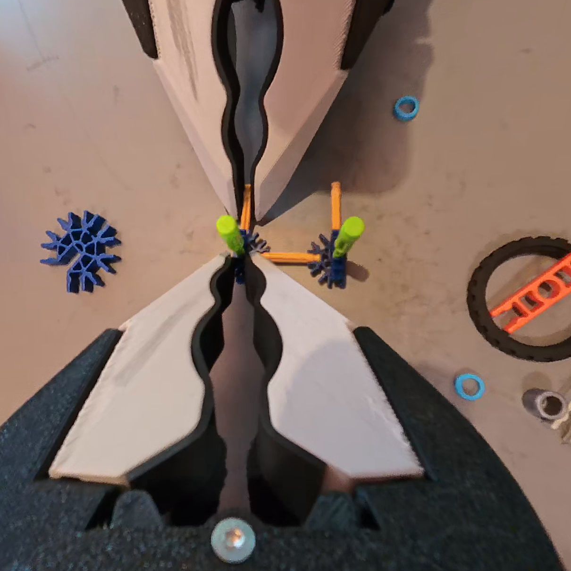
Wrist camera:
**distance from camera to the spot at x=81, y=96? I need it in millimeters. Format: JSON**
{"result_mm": 183}

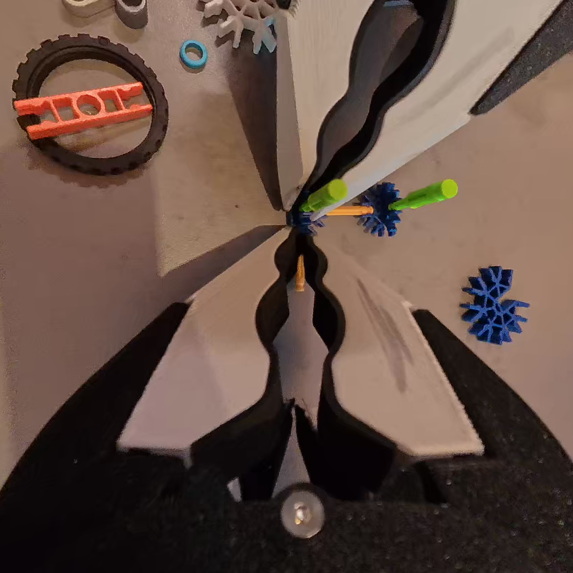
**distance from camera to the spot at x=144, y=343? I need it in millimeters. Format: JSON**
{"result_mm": 86}

